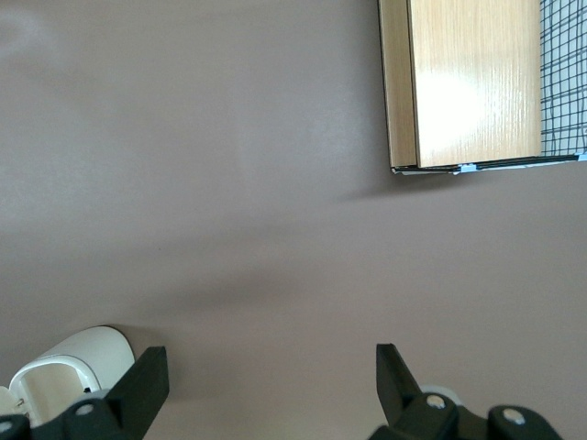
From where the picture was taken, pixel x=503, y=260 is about 623 millimeters away.
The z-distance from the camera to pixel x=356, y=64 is 583 millimeters.
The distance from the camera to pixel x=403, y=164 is 559 millimeters.
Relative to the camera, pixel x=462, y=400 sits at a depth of 659 millimeters.
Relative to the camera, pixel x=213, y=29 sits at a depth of 577 millimeters.
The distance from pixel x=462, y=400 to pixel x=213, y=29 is 797 millimeters.
